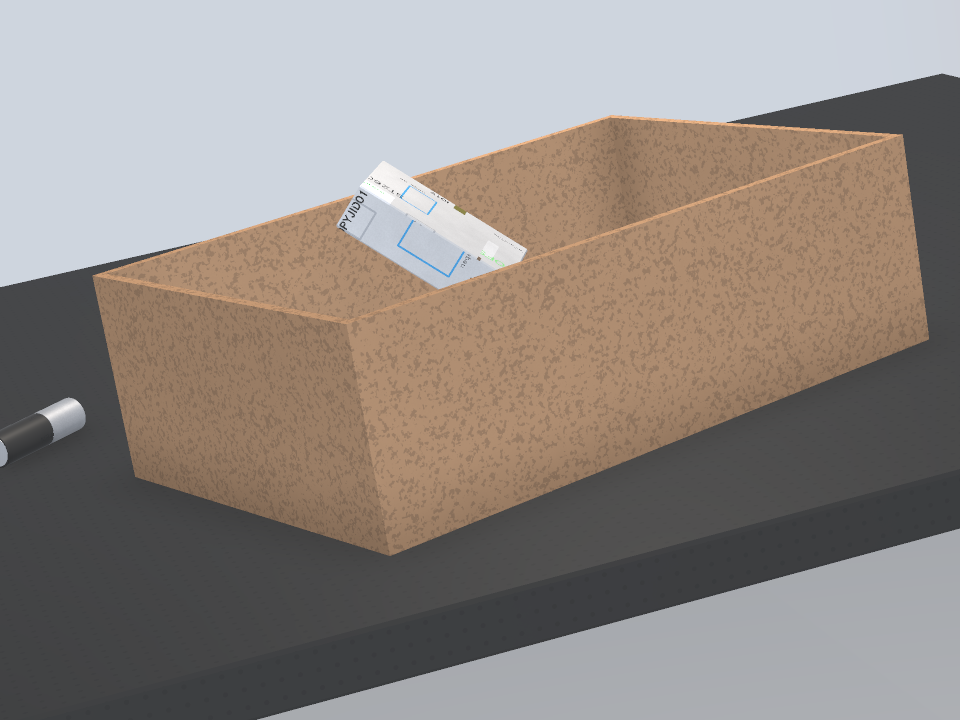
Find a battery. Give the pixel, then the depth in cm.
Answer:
(40, 430), 161.2 cm

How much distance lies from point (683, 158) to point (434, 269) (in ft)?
0.847

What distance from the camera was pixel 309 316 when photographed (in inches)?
51.97

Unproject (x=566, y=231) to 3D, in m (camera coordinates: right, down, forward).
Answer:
(0.055, -0.081, 1.687)

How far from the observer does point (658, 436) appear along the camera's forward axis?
141.7 centimetres

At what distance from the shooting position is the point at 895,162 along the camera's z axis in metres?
1.496

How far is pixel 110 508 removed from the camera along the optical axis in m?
1.480

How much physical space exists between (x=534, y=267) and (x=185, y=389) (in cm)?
21.8

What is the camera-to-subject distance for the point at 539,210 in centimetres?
167.3

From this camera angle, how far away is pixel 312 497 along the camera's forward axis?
4.493 feet

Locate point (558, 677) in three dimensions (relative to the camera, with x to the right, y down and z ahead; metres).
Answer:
(0.100, 0.403, 3.399)

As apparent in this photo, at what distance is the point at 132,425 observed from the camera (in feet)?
4.969

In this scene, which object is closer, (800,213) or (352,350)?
(352,350)

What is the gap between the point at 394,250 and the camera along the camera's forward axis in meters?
1.454

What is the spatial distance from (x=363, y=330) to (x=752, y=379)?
10.10 inches

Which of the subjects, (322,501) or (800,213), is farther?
(800,213)

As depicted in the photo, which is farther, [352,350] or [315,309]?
[315,309]

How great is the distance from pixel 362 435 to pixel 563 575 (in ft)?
0.421
